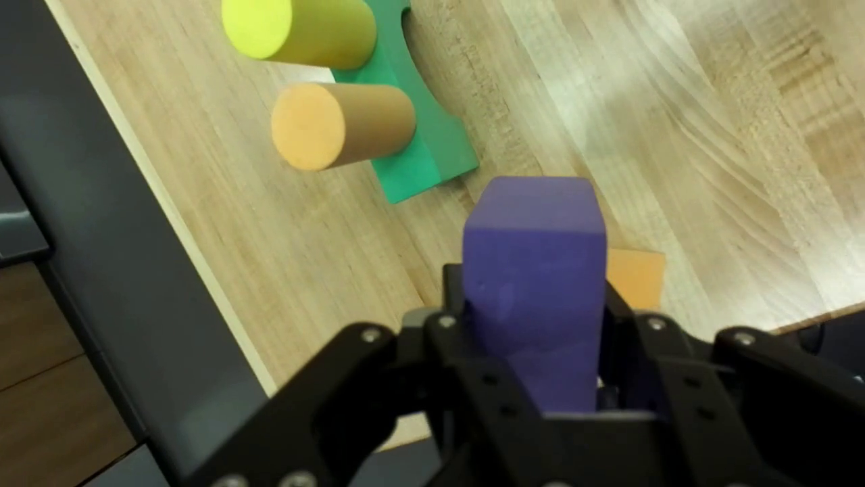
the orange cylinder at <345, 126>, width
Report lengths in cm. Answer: 4
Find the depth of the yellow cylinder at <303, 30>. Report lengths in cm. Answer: 21
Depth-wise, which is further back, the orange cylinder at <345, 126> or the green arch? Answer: green arch
